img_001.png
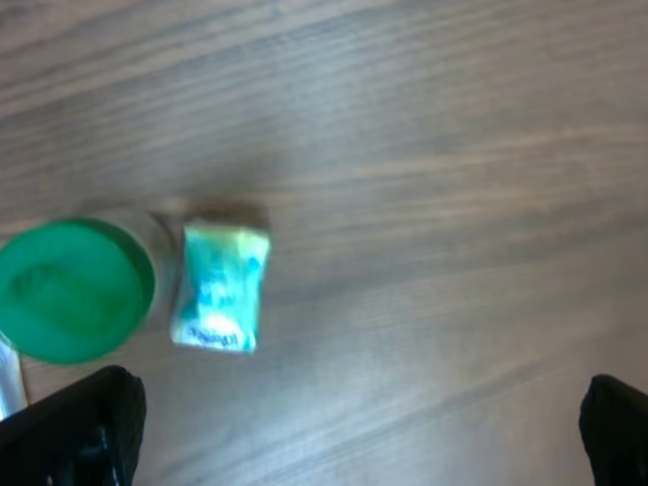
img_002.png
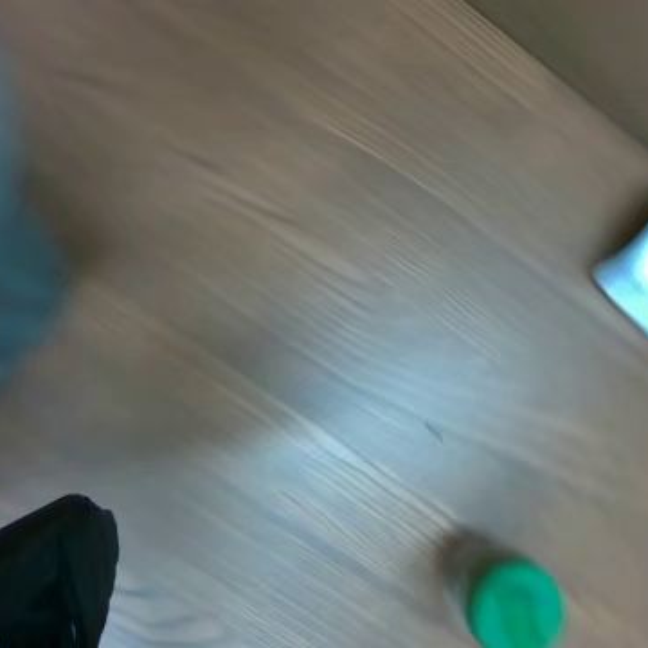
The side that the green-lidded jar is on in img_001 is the left.
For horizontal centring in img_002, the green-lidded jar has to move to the left.
